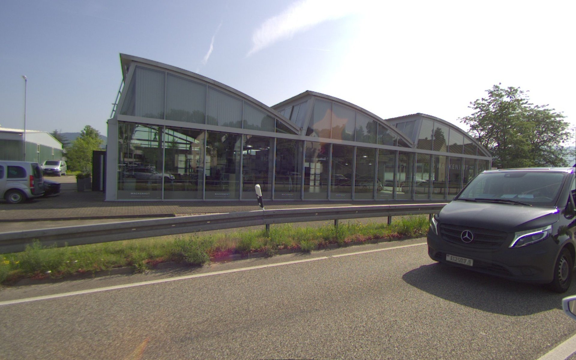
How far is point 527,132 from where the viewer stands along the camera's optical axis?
48257 millimetres

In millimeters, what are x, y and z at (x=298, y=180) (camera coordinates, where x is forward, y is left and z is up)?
(18472, -508, 129)

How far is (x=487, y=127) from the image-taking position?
4851cm

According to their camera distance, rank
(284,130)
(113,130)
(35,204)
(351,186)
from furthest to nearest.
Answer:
1. (351,186)
2. (284,130)
3. (113,130)
4. (35,204)

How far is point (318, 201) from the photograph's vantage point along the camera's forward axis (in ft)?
58.0

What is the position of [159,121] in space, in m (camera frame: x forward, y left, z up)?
(14.27, 6.34, 2.81)

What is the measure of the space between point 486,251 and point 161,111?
1421 cm

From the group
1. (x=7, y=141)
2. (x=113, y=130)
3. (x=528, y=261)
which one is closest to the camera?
(x=528, y=261)

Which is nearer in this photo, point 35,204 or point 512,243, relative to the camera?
point 512,243

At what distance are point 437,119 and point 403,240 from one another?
65.0 ft

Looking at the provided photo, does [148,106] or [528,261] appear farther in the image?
[148,106]

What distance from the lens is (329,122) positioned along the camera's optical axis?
19100mm

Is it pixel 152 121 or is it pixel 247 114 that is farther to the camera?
pixel 247 114

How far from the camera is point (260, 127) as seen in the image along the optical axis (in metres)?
17.0

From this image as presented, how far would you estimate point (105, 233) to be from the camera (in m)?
5.02

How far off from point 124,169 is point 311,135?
40.8ft

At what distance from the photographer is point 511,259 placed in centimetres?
496

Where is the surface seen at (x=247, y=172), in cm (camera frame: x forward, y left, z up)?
(2881, 412, 87)

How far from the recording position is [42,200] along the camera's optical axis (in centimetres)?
1292

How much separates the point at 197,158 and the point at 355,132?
35.5 feet

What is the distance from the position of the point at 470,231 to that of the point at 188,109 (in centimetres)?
1374

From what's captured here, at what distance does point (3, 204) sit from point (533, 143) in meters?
70.6

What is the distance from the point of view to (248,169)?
28.8 metres
